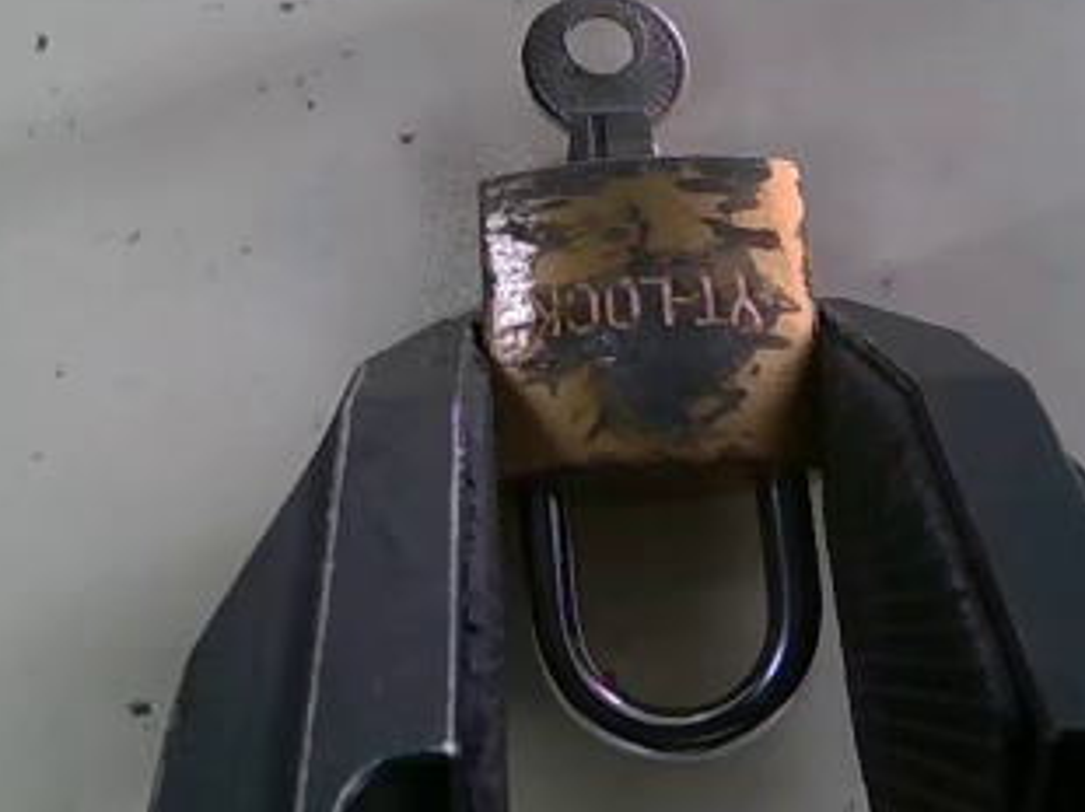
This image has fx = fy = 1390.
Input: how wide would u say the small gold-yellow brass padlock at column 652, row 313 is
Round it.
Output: 2 cm
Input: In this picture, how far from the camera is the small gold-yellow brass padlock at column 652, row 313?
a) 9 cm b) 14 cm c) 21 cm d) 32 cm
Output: a) 9 cm
